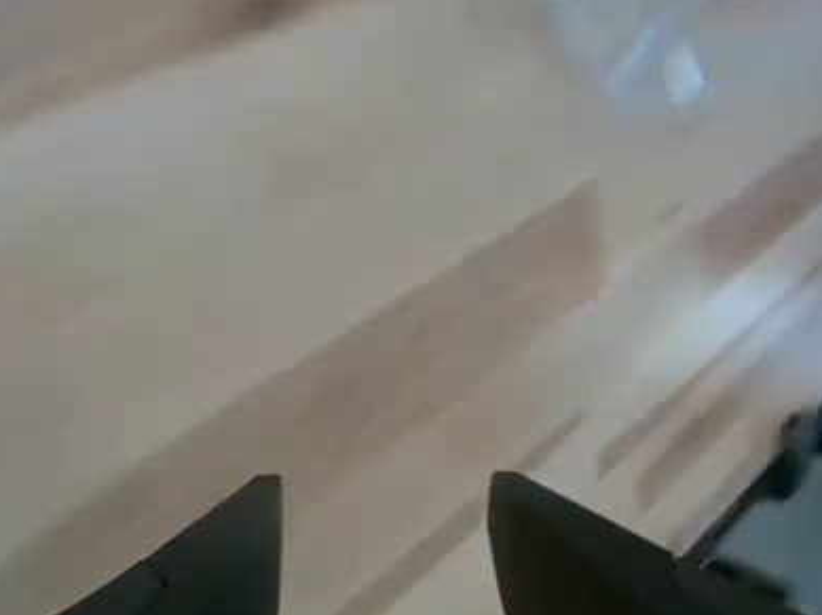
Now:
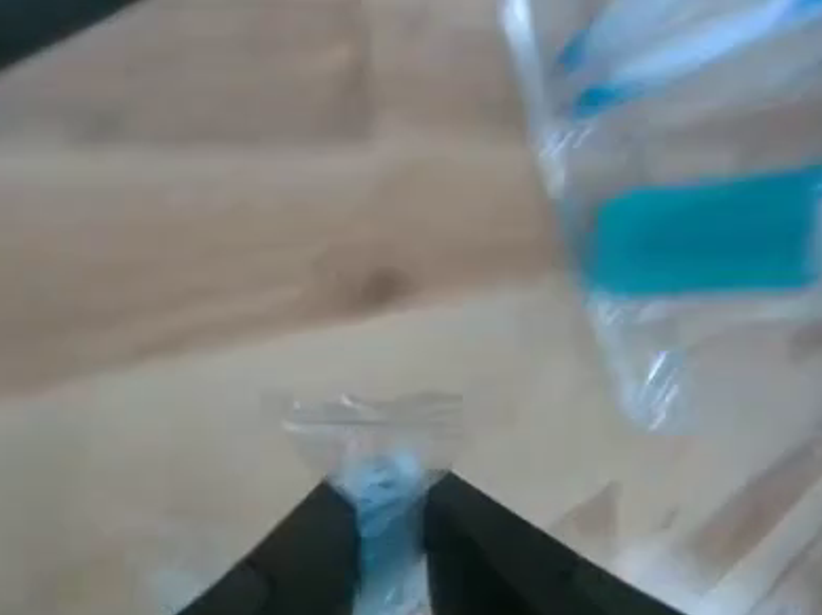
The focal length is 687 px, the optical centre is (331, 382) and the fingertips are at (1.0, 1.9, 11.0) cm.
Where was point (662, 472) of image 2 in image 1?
[659, 163]
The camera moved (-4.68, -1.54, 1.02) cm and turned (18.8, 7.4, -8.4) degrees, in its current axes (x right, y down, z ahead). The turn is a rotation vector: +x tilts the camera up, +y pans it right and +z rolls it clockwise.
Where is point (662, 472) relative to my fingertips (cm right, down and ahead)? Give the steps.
In image 1: (659, 163)
Lens distortion: small
Corrected for the turn = (659, 163) rotated by (-18.8, -7.4, 8.4) degrees = (556, 439)
Parallax in x = 556 - 662 = -106 px
Pixels from centre = 556 - 331 = 225 px
Depth = (focal length * move right - pixels from centre * move ahead) / parallax = (687 * (-4.68) - 225 * 1.02) / (-106) = (-3215.16 - 229.5) / (-106) = -3444.66 / (-106) = 32.5 cm
Right of the camera = (x - centre x) * depth / focal length = (662 - 331) * 32.5 / 687 = 15.7 cm
Down from the camera = (y - centre y) * depth / focal length = (472 - 382) * 32.5 / 687 = 4.3 cm
Offset = (right, down, depth) - fingertips = (15.7, 4.3, 32.5) - (1.0, 1.9, 11.0) = (14.7, 2.4, 21.5) cm
Between the fingers? no
